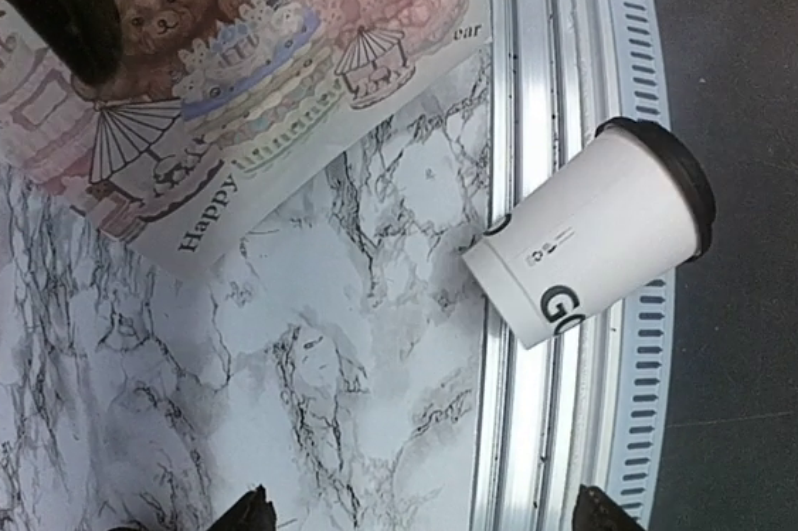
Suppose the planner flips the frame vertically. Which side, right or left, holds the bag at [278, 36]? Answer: Left
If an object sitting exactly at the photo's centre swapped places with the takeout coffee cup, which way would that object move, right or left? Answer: Right
